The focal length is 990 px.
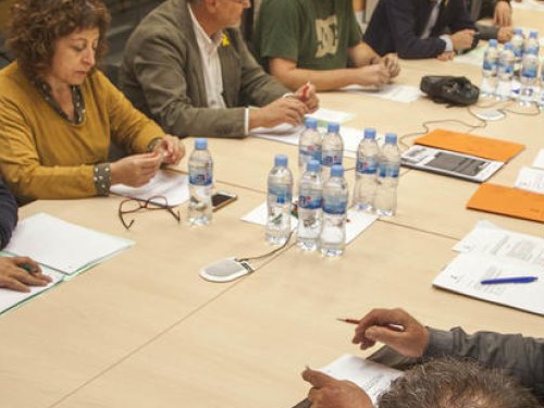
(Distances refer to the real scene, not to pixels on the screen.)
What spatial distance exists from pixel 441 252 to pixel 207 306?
2.59 feet

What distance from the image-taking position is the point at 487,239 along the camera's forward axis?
308 centimetres

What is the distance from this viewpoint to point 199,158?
3.06 metres

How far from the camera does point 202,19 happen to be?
4.08m

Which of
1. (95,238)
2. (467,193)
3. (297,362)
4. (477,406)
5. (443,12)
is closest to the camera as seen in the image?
(477,406)

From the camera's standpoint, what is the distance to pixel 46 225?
3.04 m

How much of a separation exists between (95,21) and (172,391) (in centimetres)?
155

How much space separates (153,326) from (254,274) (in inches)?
16.1

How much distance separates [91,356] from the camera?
2.34 metres

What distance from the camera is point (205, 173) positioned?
10.1ft

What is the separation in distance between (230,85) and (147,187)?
114 cm

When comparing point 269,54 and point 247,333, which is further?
point 269,54

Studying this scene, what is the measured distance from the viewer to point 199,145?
316 centimetres

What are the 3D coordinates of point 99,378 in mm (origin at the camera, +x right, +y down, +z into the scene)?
(-391, 394, 2249)

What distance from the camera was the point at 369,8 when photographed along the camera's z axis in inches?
370

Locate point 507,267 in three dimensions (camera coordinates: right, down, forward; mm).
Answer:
(672, 179, 2898)

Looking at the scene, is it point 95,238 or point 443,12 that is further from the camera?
point 443,12

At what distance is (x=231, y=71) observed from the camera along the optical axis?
4383mm

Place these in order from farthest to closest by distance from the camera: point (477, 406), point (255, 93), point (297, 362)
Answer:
point (255, 93) → point (297, 362) → point (477, 406)

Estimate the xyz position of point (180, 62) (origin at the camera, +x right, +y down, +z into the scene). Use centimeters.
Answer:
(-38, -58, 402)

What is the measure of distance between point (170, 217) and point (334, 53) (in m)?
2.14

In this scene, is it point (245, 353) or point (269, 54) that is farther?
point (269, 54)

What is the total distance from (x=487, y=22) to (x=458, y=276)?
3.92m
